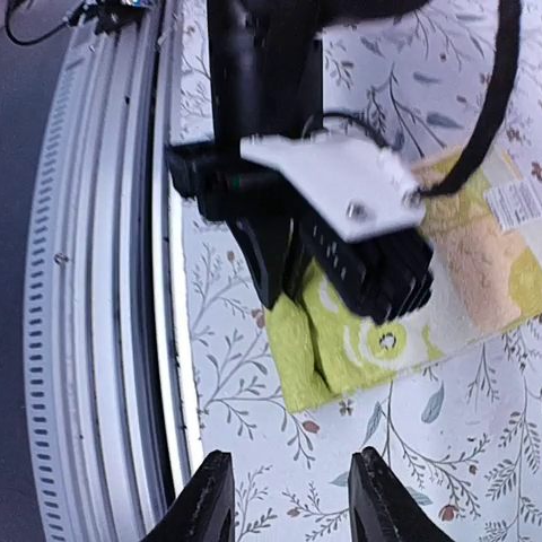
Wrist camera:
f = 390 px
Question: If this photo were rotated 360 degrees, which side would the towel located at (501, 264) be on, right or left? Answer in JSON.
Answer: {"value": "right"}

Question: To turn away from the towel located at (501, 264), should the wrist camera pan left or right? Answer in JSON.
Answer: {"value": "left"}

